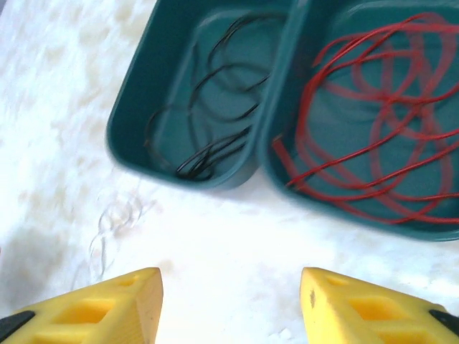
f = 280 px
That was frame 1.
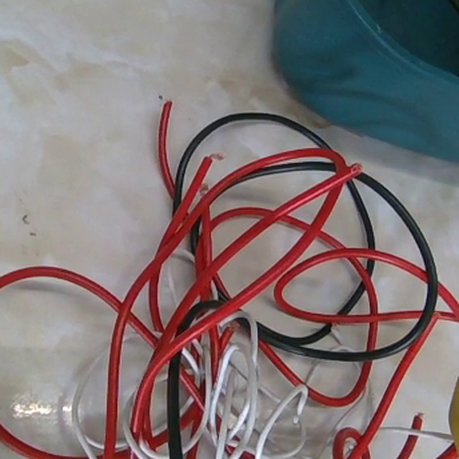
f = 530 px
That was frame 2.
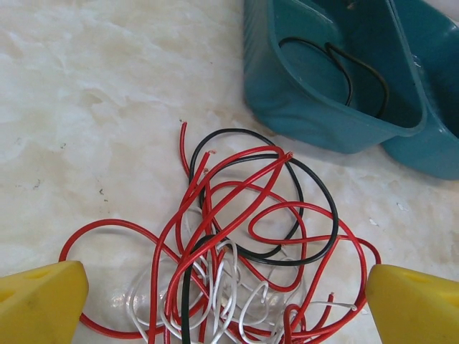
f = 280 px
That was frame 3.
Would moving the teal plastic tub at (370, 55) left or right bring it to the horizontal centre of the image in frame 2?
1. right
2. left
2
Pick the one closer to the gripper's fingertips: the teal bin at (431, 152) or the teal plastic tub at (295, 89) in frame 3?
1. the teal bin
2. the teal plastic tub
2
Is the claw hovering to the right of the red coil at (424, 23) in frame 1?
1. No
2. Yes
1
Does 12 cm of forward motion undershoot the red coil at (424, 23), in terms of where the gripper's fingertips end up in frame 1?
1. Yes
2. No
1
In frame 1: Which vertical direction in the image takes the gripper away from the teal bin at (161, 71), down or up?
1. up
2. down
2
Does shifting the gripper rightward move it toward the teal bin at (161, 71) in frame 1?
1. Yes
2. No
2
